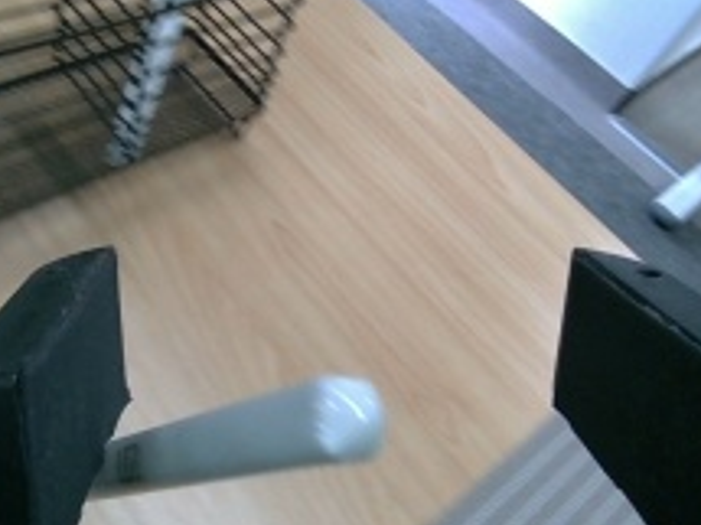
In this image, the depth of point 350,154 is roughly 46 centimeters.
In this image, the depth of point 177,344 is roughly 34 centimeters.
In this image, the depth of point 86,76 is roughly 42 centimeters.
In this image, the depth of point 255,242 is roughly 40 centimeters.
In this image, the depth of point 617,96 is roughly 173 centimeters.
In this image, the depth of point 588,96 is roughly 176 centimeters.
